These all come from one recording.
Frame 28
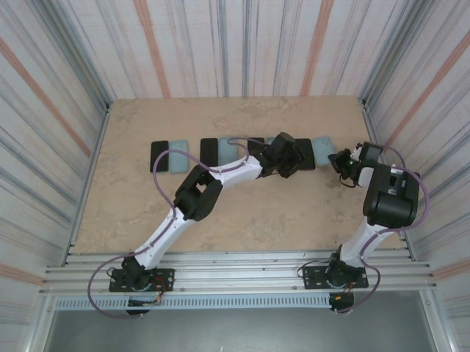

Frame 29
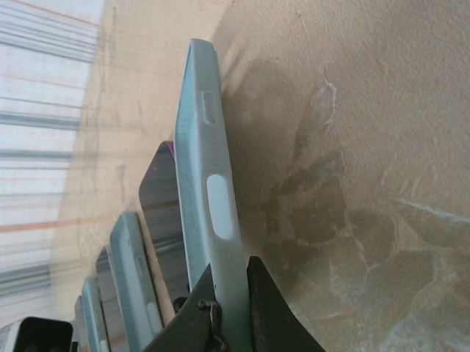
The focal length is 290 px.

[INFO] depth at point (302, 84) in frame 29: 118 millimetres
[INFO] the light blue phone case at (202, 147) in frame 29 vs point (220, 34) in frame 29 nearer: The light blue phone case at (202, 147) in frame 29
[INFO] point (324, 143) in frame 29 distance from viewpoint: 111 millimetres
